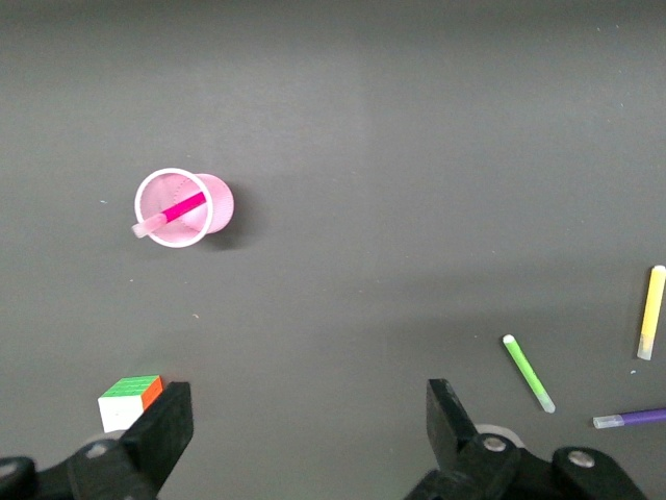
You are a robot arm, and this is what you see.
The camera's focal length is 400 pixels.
lens-to-surface at [159, 351] distance	595 millimeters
lens-to-colour cube at pixel [130, 402] distance	550 millimeters
lens-to-surface at [204, 56] distance	519 millimeters
lens-to-surface at [185, 193] distance	535 millimeters
